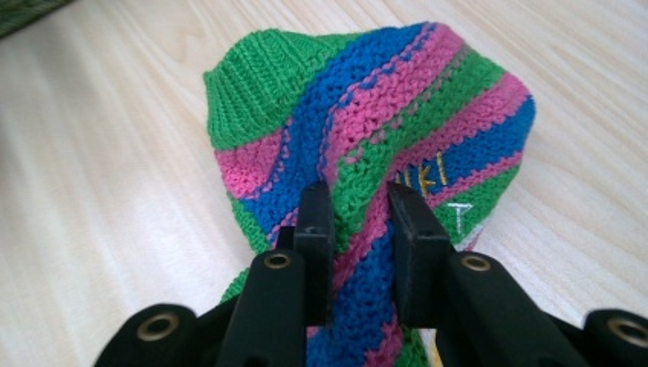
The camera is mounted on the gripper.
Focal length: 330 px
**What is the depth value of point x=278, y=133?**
Around 0.108 metres.

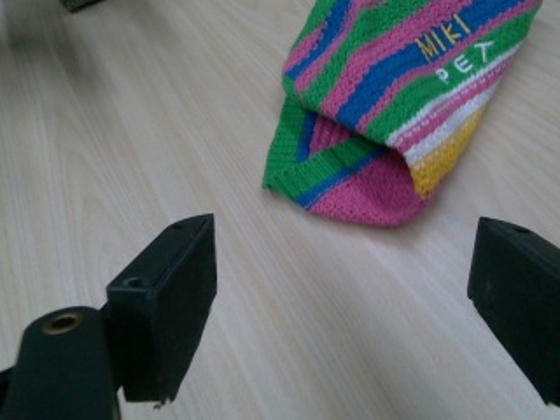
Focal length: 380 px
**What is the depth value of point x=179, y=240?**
Around 0.083 metres.

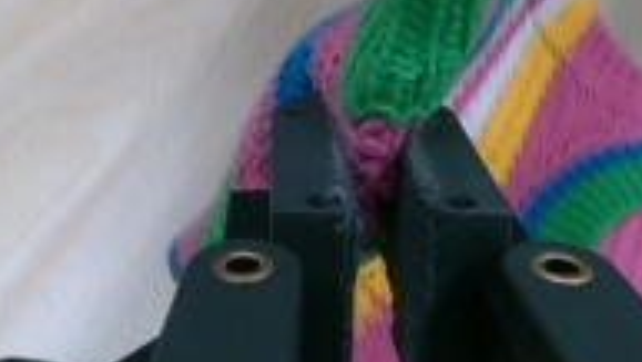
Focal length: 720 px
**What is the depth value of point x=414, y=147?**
Around 0.094 metres.

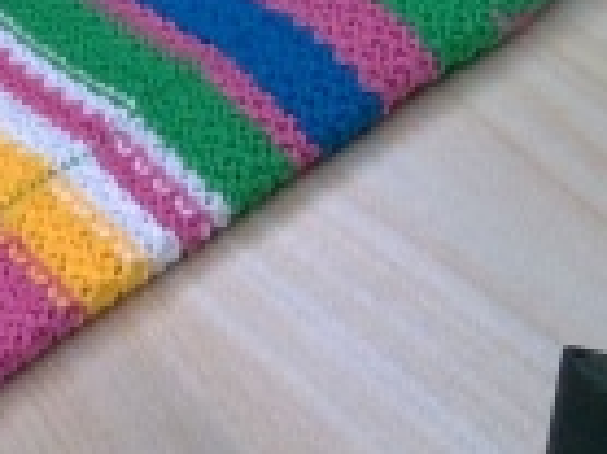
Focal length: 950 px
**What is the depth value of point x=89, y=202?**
Around 0.167 metres.

